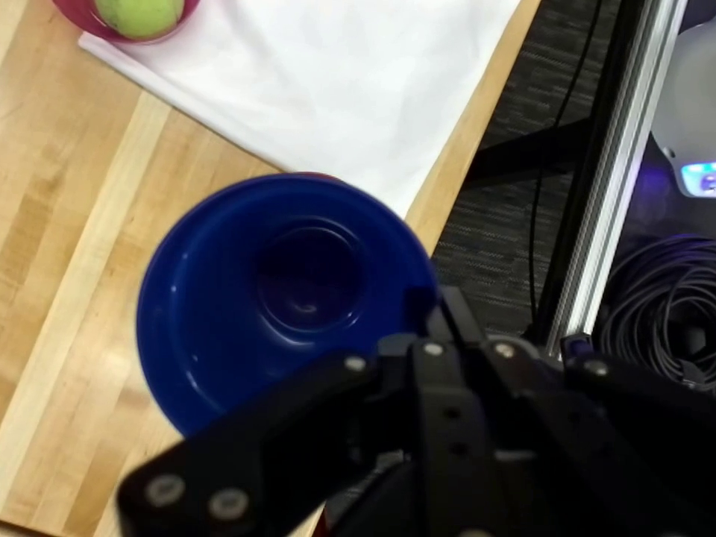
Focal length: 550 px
Distance of pixel (318, 195) relative to pixel (529, 57)?
(A) 2.735 m
(B) 1.659 m
(C) 4.509 m
(D) 1.006 m
(B) 1.659 m
Distance of pixel (583, 236) relative to pixel (544, 227)?
(A) 0.409 m
(B) 1.207 m
(C) 0.238 m
(D) 0.702 m
(B) 1.207 m
Distance of pixel (268, 162) relative to pixel (484, 472)?
(A) 0.968 m
(B) 1.472 m
(C) 0.418 m
(D) 0.636 m
(C) 0.418 m
